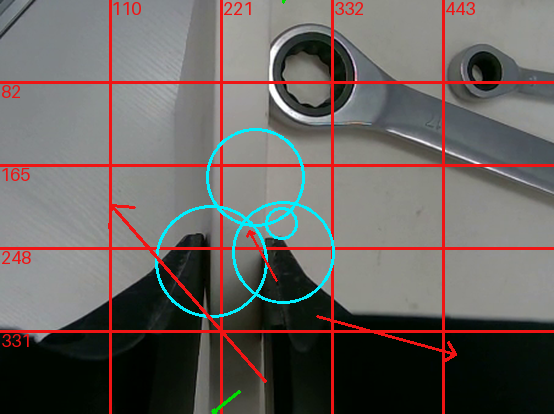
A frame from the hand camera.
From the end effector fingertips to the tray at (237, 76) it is 54 mm.
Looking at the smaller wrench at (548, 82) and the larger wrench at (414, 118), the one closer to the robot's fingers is the larger wrench.
